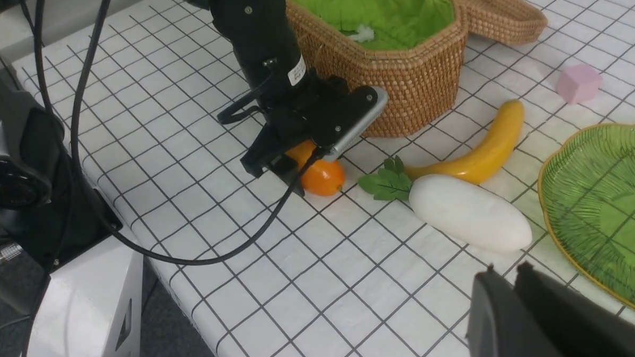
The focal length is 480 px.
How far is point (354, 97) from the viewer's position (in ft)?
1.493

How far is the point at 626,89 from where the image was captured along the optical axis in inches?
25.17

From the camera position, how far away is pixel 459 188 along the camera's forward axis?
500mm

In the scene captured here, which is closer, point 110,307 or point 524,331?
point 524,331

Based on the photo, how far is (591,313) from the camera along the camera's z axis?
91 mm

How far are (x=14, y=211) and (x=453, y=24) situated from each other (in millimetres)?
504

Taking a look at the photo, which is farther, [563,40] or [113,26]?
[113,26]

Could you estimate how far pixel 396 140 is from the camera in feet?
2.033

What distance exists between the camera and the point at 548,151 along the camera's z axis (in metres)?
0.580

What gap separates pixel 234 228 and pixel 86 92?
0.377 m

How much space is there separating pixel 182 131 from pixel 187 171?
7.8cm

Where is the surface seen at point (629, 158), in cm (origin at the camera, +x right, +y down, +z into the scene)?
(36.0, -2.3, 55.5)

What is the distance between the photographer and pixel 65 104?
0.735 m

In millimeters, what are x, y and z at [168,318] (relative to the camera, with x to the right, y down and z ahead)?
(-415, 392, 1338)

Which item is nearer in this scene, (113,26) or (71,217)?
(71,217)

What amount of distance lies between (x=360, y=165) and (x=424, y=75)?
0.131 m

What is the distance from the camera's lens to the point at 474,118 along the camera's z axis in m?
0.631

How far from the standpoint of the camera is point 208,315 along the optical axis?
48.9 centimetres

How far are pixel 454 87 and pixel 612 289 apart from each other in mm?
291

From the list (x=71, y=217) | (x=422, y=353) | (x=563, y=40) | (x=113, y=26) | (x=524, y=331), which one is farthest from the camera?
(x=113, y=26)

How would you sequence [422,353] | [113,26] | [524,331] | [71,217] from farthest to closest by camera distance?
[113,26] → [71,217] → [422,353] → [524,331]

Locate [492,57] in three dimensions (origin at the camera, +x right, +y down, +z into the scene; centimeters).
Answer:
(25.5, -17.6, 70.7)

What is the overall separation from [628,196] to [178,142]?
55.3 cm
